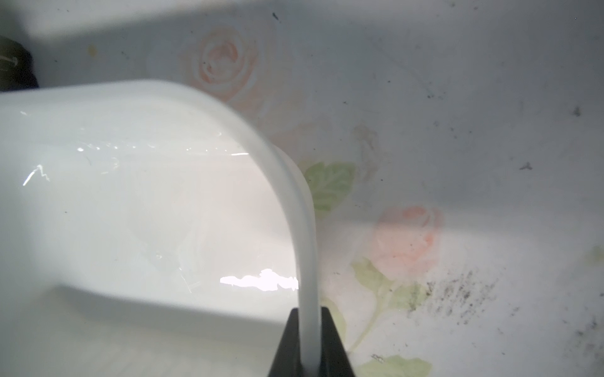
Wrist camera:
The spot at pixel (368, 353) and the spot at pixel (323, 166): which one is nearer to the camera? the spot at pixel (323, 166)
Work out how far the spot at pixel (187, 170) is from the spot at pixel (68, 20). Roughly is fine. 5 in
What's the straight distance from the spot at pixel (406, 338) over to the spot at pixel (368, 353)? Roughly is fine. 1 in
Report the depth value at the spot at pixel (406, 338). Roughly is fine. 6 in
